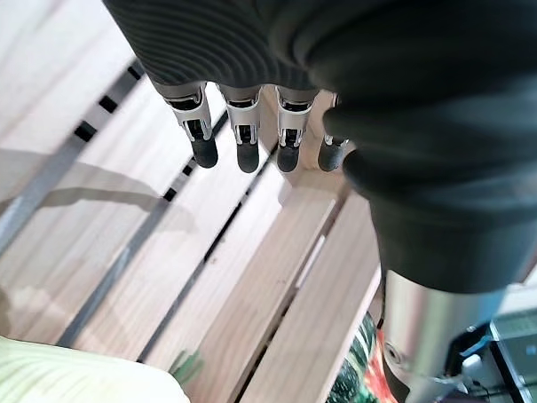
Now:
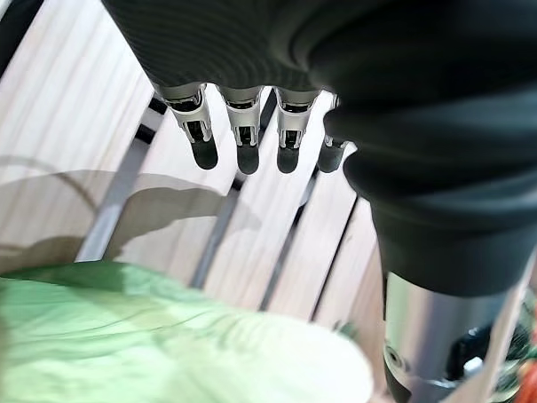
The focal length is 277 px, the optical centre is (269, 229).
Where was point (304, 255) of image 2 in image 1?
[145, 272]
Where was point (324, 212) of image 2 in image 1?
[180, 228]
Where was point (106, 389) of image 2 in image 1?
out of view
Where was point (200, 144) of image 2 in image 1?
on the gripper
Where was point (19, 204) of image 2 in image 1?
out of view
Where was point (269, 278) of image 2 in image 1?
[87, 295]
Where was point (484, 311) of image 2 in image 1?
on the gripper
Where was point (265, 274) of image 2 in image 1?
[82, 290]
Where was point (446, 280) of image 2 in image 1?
on the gripper
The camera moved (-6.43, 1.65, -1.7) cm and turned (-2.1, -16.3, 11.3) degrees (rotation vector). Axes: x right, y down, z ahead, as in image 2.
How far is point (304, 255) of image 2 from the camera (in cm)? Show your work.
Same point in image 1: (145, 272)
Lens distortion: small
Corrected for the turn = (145, 272) rotated by (2.1, 16.3, -11.3) degrees = (240, 273)
Disparity in x = 240 - 304 = -64 px
Pixels from centre = 240 - 269 = -29 px
Depth = (focal length × move right - pixels from centre × move ahead) / disparity = (277 × (-6.43) - (-29) × (-1.7)) / (-64) = (-1781.11 - 49.3) / (-64) = -1830.41 / (-64) = 28.6 cm
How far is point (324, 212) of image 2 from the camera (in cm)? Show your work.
Same point in image 1: (180, 228)
Lens distortion: small
Corrected for the turn = (180, 228) rotated by (2.1, 16.3, -11.3) degrees = (262, 227)
Disparity in x = 262 - 324 = -62 px
Pixels from centre = 262 - 269 = -7 px
Depth = (focal length × move right - pixels from centre × move ahead) / disparity = (277 × (-6.43) - (-7) × (-1.7)) / (-62) = (-1781.11 - 11.9) / (-62) = -1793.01 / (-62) = 28.9 cm
